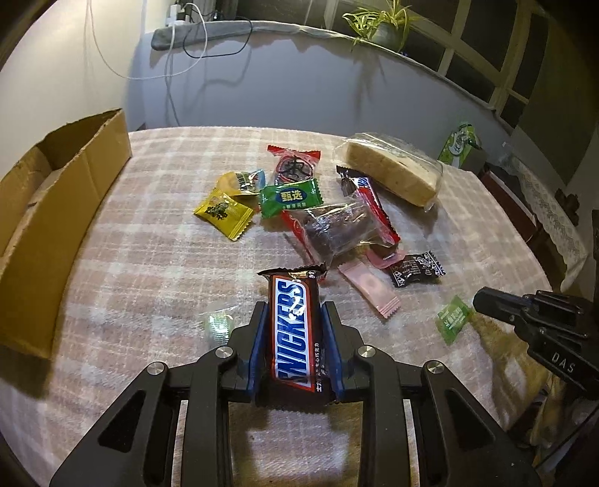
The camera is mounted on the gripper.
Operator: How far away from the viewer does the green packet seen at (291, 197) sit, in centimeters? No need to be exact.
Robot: 17 cm
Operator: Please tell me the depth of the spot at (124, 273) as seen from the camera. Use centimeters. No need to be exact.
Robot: 13 cm
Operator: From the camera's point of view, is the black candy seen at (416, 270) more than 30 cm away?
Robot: no
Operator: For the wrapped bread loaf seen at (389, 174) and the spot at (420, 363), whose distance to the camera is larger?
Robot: the wrapped bread loaf seen at (389, 174)
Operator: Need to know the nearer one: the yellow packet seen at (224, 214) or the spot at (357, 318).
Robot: the spot at (357, 318)
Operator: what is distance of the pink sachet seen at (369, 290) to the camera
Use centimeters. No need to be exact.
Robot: 15 cm
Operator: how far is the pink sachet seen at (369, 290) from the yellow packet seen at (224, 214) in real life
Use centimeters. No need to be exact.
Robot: 12 cm
